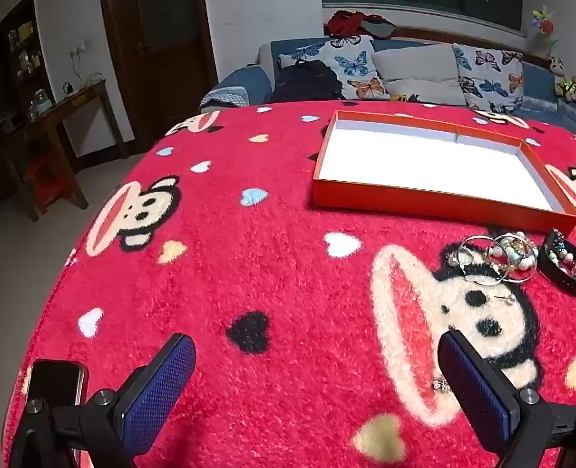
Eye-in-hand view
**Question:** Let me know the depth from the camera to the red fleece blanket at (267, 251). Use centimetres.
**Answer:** Approximately 25.2 centimetres

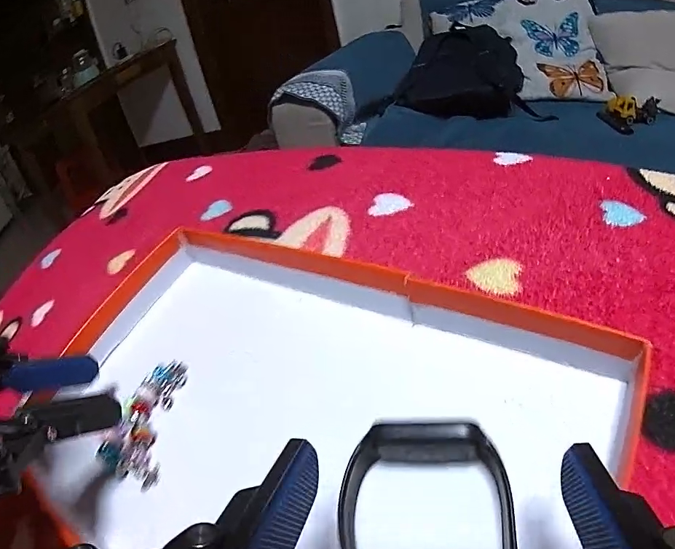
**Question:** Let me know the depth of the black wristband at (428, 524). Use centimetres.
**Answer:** Approximately 15.0 centimetres

